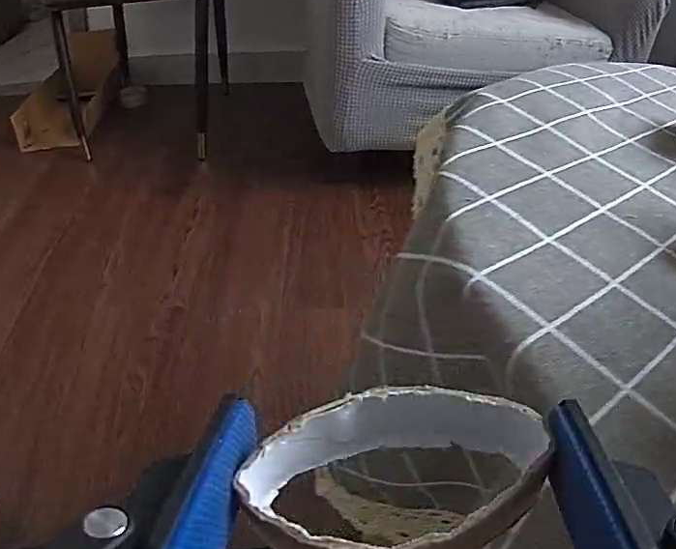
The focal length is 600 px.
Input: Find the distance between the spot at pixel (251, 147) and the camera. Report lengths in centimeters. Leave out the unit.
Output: 138.3
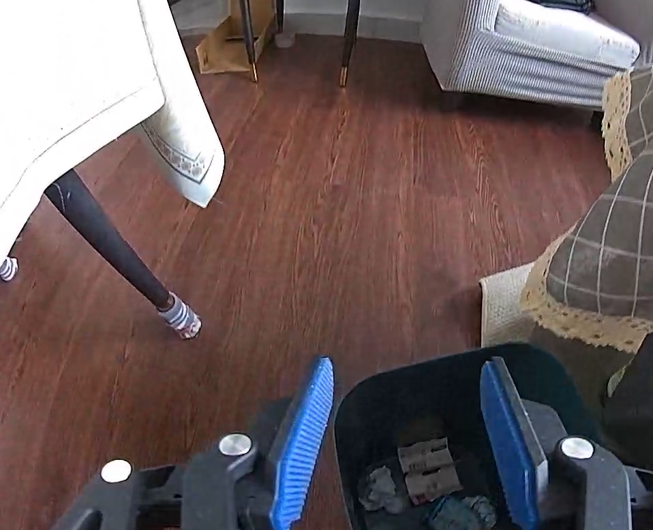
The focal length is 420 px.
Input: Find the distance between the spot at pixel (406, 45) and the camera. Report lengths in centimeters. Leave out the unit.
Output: 149.7
